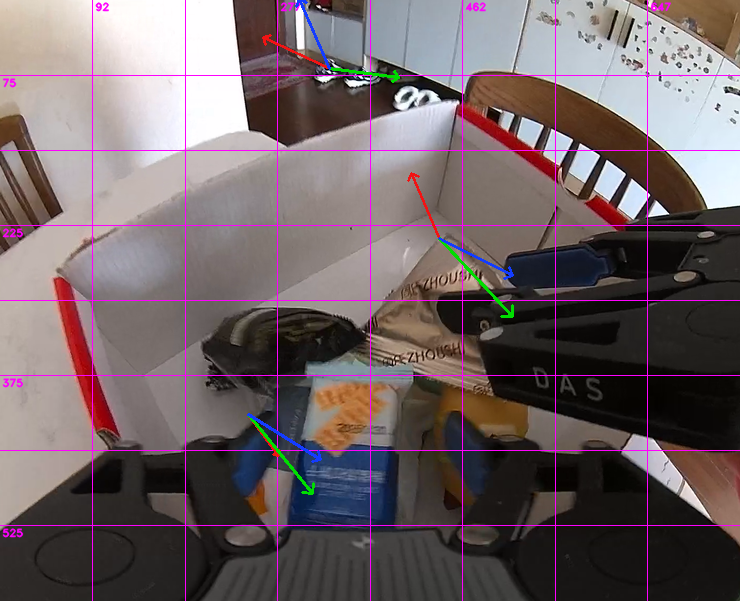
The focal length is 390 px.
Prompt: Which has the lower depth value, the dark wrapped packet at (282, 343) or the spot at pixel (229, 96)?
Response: the dark wrapped packet at (282, 343)

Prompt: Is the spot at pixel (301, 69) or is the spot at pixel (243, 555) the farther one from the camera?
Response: the spot at pixel (301, 69)

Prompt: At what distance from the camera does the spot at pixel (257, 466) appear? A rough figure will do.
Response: 110 millimetres

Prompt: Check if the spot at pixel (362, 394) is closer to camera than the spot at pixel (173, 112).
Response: yes

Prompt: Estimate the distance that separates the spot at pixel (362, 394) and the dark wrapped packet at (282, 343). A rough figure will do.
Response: 45 millimetres

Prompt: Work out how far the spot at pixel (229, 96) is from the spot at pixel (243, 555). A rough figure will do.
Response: 1204 millimetres

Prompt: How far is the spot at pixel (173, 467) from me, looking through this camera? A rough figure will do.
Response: 81 millimetres

